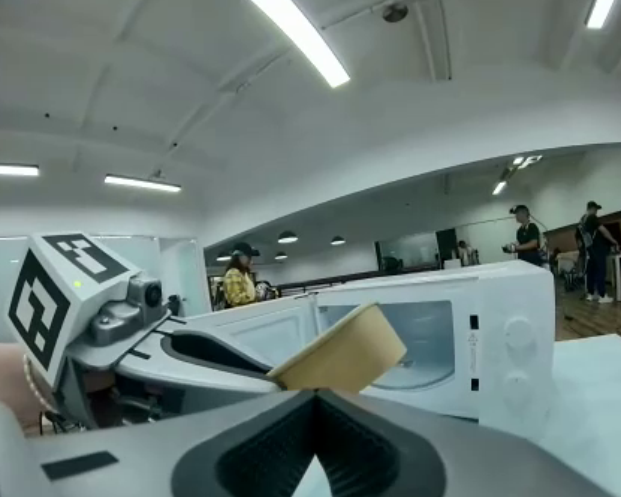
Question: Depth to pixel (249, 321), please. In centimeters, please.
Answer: Its depth is about 39.6 centimeters.

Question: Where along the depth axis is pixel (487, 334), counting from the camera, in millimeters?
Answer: Approximately 240 millimeters.

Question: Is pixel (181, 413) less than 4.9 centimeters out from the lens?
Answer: no

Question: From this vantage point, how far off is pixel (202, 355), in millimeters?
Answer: About 155 millimeters.

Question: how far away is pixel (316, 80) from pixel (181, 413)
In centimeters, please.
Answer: My estimate is 356.6 centimeters.

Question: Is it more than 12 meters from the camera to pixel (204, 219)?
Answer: no

